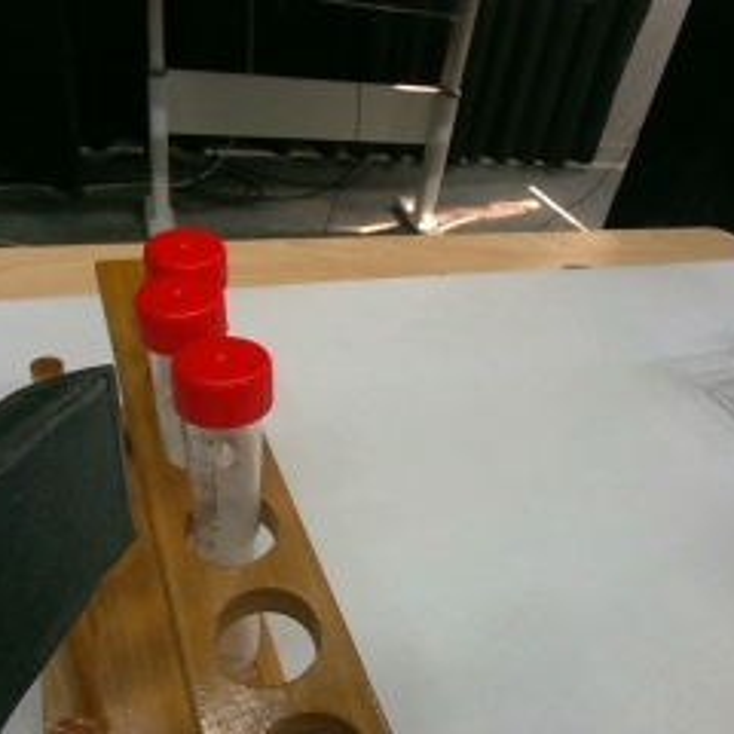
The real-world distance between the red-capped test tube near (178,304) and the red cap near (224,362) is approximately 2.5 centimeters.
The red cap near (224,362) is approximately 1.9 centimeters in width.
